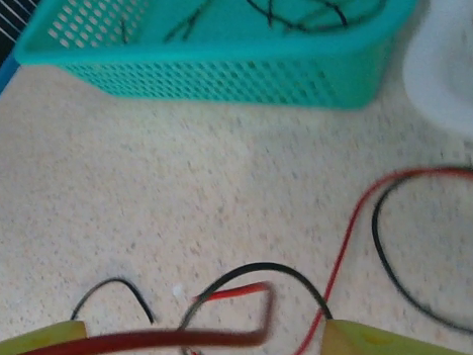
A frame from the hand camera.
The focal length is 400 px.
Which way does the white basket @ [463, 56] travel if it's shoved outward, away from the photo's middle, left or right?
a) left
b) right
b)
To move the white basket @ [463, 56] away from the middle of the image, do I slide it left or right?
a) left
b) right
b)
